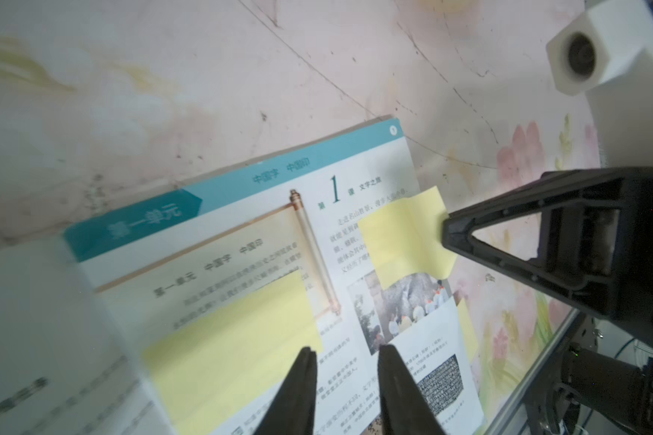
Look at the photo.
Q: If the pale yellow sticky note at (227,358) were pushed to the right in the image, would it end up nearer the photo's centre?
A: yes
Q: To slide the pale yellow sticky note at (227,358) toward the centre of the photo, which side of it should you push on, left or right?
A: left
